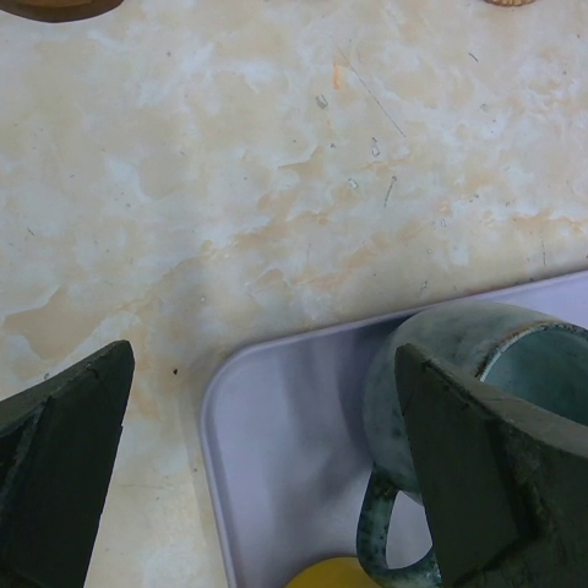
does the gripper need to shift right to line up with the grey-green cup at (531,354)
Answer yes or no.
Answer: yes
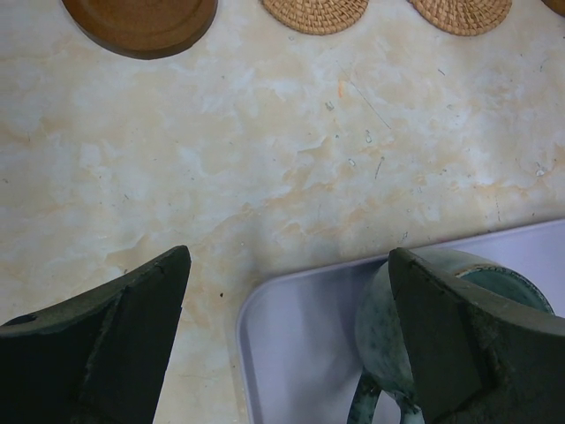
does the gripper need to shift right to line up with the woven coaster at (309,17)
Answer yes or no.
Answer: yes
